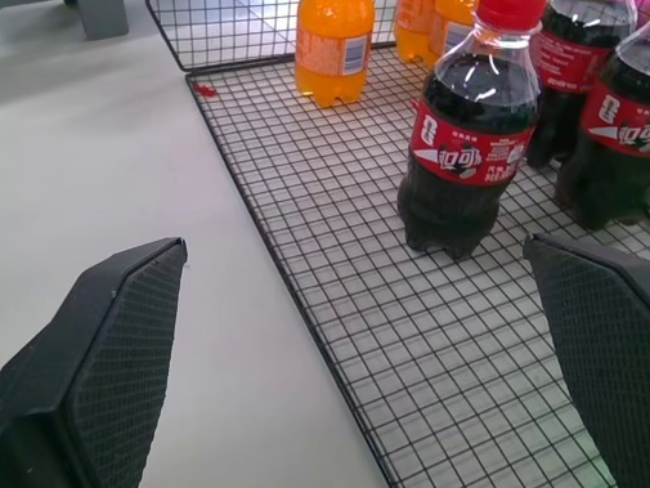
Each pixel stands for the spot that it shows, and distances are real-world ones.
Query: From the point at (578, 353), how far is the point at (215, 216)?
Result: 10.7 inches
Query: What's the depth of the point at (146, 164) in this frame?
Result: 14.3 inches
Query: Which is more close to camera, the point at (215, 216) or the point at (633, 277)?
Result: The point at (633, 277)
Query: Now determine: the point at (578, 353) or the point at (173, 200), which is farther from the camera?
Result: The point at (173, 200)
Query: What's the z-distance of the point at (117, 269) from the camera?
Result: 3.1 inches
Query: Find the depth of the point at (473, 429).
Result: 9.7 inches
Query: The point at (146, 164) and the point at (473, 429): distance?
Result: 10.8 inches
